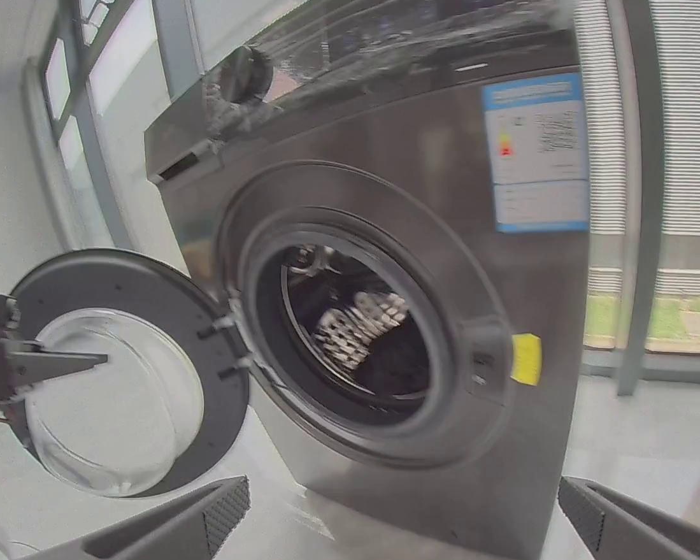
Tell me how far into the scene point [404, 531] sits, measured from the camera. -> It's 55.7 cm away.
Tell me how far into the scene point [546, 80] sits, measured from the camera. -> Looks like 18.0 cm.
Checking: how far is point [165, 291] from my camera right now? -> Maybe 46.0 cm.
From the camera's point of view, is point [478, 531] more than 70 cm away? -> No
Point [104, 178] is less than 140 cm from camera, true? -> No
